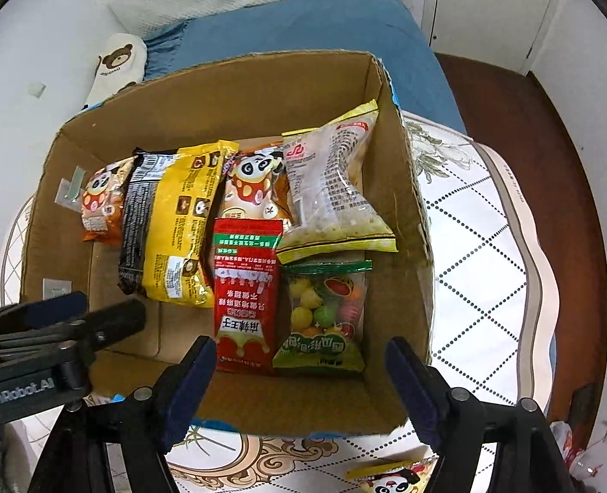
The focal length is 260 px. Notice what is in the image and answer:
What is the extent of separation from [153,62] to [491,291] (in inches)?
57.76

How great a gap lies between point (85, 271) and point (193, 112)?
219 millimetres

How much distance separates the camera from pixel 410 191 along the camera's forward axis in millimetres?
139

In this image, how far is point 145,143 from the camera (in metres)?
0.24

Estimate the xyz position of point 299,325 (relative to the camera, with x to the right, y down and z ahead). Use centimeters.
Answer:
(-0.3, 5.9, 19.1)

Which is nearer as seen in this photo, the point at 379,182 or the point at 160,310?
the point at 379,182

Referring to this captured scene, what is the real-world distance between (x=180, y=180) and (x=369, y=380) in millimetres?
231

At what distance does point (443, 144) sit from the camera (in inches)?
10.43

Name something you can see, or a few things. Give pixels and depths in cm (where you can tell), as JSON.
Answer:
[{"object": "yellow panda pack", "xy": [392, 484], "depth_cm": 16.2}, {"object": "blue blanket", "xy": [302, 30]}, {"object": "green candy bag", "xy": [324, 313], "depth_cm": 19.2}, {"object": "white patterned cloth", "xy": [482, 244], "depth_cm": 20.3}, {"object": "red sachet", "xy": [244, 291], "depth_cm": 20.6}, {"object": "open cardboard box", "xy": [234, 90], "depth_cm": 19.2}]

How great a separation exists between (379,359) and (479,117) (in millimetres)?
1445

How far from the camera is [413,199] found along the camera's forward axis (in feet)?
0.45

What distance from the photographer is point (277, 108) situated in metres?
0.21

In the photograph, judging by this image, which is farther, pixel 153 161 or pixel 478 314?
pixel 153 161

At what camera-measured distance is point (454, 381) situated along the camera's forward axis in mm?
182

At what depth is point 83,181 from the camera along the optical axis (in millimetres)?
228

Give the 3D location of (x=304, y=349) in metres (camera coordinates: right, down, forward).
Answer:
(0.001, 0.077, 0.189)

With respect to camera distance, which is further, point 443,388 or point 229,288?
point 229,288

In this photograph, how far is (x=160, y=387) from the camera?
69 mm
